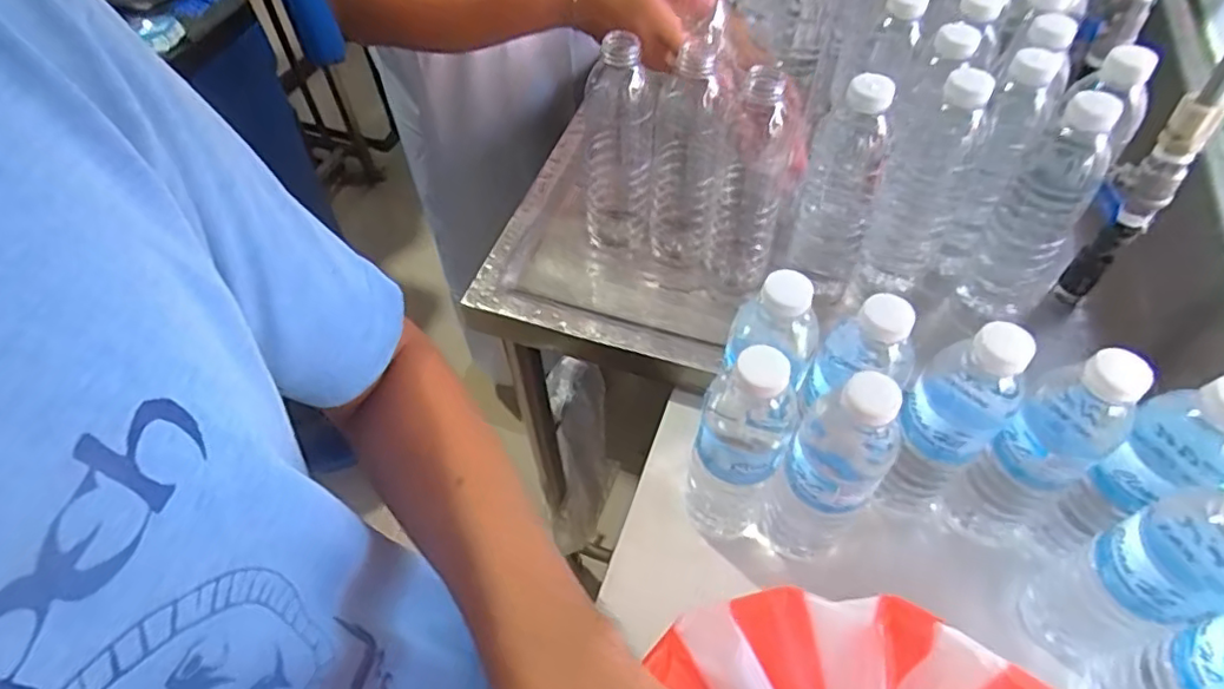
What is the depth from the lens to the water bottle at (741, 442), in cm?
47.9
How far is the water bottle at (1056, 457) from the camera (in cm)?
46.8
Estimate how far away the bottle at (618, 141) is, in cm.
61.6
